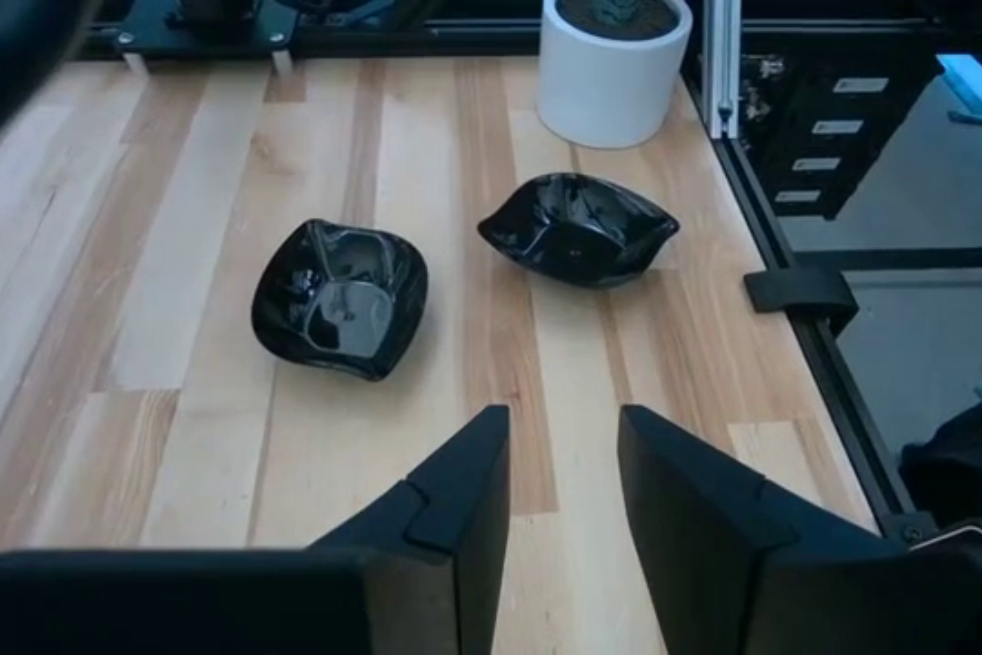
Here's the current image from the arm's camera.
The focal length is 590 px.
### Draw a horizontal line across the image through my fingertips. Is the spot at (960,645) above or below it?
Below.

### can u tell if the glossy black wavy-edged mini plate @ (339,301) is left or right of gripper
Left.

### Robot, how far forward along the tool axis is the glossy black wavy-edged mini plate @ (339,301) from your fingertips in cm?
About 18.8 centimetres.

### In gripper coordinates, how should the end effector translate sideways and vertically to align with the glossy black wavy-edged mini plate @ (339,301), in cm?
10.0 centimetres left, 3.1 centimetres down.

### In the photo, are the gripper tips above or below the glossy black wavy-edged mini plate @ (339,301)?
Below.

